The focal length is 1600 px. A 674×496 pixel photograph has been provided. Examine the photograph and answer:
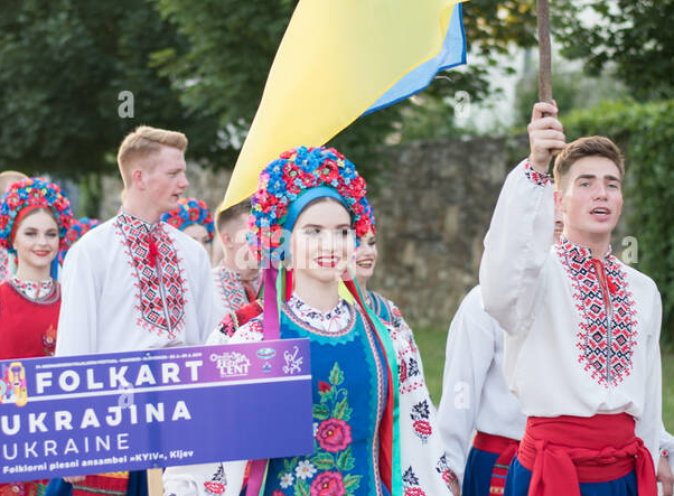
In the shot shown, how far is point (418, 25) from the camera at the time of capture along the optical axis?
192 inches

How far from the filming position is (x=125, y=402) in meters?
4.07

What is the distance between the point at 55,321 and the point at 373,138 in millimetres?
8771

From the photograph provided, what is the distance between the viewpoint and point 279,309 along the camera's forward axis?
4.48m

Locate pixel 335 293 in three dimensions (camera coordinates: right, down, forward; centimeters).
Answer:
(0, 13, 452)

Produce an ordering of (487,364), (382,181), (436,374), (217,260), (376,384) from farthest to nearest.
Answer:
(382,181) → (436,374) → (217,260) → (487,364) → (376,384)

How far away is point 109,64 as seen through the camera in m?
19.9

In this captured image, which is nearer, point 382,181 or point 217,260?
point 217,260

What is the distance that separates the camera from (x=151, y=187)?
237 inches

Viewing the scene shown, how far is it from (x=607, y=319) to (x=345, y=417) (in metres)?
0.95

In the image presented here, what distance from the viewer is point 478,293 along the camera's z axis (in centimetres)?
510

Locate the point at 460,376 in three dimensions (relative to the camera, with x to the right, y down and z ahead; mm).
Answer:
(427, 445, 5513)

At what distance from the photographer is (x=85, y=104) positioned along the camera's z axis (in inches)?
796

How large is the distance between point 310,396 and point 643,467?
1211 mm

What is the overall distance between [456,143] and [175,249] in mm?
17257

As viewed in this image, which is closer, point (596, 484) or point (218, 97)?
point (596, 484)

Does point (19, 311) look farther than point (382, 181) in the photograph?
No

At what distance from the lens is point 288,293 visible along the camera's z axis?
452 centimetres

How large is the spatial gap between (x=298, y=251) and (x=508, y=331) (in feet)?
2.40

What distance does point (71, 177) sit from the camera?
2249 cm

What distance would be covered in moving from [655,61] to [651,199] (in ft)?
19.7

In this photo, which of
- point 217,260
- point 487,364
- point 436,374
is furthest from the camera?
point 436,374

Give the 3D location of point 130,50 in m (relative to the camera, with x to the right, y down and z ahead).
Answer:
(-2.55, -2.43, 19.75)
